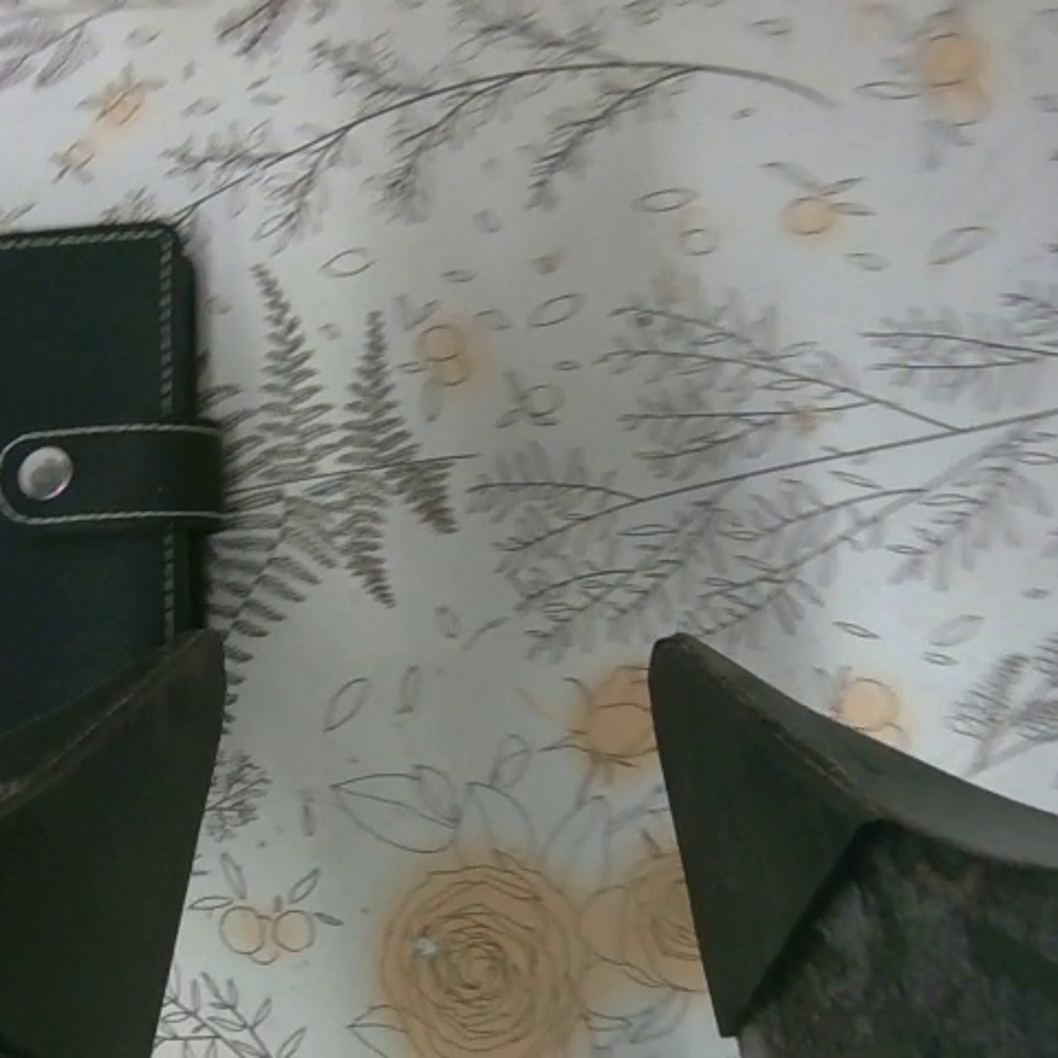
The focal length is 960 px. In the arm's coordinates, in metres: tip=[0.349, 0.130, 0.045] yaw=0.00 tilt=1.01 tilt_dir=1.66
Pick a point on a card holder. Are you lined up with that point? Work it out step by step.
Card holder: pixel (31, 446)
Going straight down, the gripper lands at: (466, 658)
Gap right in the image ≈ -0.079 m
Gap up in the image ≈ 0.040 m
Image right, in the arm's axes = (cos(yaw), sin(yaw)) = (cos(0.00), sin(0.00)) = (1.000, 0.000)
Image up, in the arm's axes = (-sin(yaw), cos(yaw)) = (0.000, 1.000)
Move = gap right × image right + gap up × image up = -0.079 × (1.000, 0.000) + 0.040 × (0.000, 1.000) = (-0.079, 0.040) m
New position = tip + move = (0.349, 0.130) + (-0.079, 0.040) = (0.270, 0.170) m
Distance to move = √((-0.079)² + 0.040²) = 0.089 m
Lined up (within 0.02 m)? 0.089 ≥ 0.02, so no
